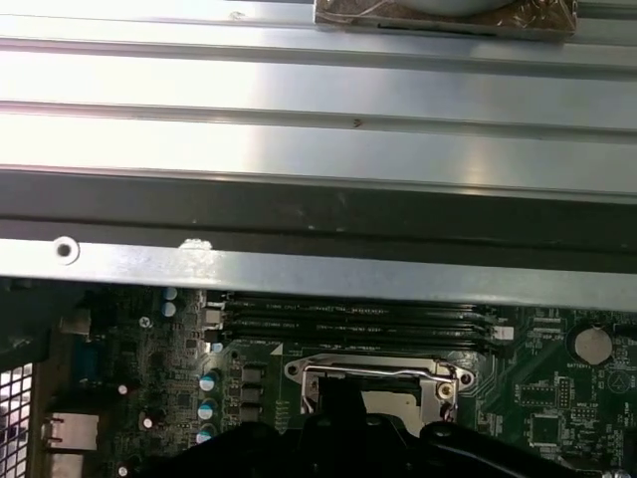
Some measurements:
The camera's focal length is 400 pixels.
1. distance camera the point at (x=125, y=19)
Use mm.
246 mm.
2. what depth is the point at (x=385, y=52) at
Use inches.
9.7 in.
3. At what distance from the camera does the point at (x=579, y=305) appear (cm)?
It's about 6.8 cm away.
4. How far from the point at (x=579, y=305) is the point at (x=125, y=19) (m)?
0.286 m or so.
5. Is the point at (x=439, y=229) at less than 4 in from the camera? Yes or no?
Yes
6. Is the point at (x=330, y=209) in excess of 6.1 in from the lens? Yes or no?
No
